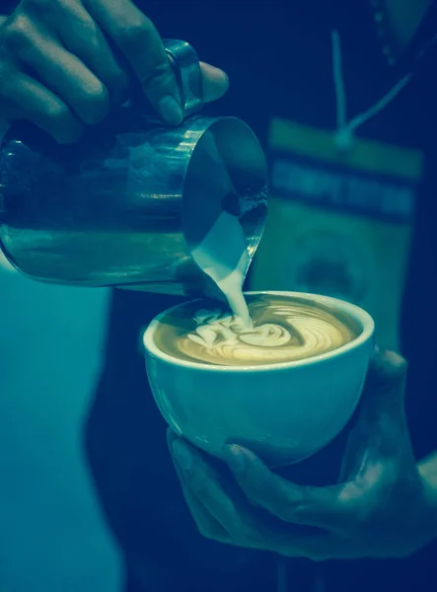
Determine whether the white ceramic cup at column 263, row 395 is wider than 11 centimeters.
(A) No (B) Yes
A
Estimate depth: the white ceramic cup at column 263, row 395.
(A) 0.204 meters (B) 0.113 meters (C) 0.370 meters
C
